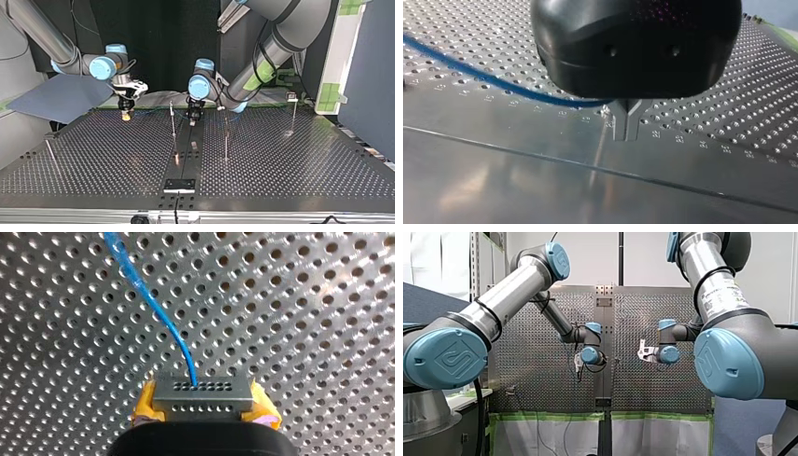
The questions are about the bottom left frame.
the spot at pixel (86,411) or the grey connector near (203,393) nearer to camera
The grey connector near (203,393).
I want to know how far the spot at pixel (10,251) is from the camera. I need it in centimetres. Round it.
Approx. 23 centimetres.
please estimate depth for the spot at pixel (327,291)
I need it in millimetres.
Approx. 222 millimetres.
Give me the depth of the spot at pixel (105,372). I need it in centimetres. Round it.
Approx. 28 centimetres.
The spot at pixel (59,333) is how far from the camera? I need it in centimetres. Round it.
Approx. 26 centimetres.
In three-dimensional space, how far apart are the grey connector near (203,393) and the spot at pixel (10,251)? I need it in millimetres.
Approx. 217 millimetres.
